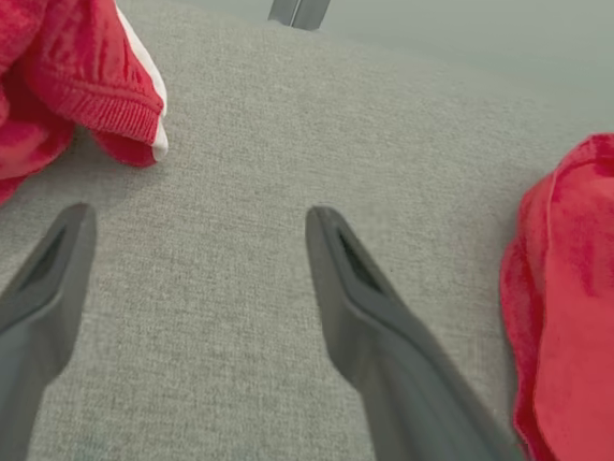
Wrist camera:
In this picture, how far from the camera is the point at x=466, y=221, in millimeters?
284

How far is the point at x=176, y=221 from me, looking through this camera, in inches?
8.5

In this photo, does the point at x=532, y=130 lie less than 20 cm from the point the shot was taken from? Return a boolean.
false

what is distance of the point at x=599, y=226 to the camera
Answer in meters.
0.274

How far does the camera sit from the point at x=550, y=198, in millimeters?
271

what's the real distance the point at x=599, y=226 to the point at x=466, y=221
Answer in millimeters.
55

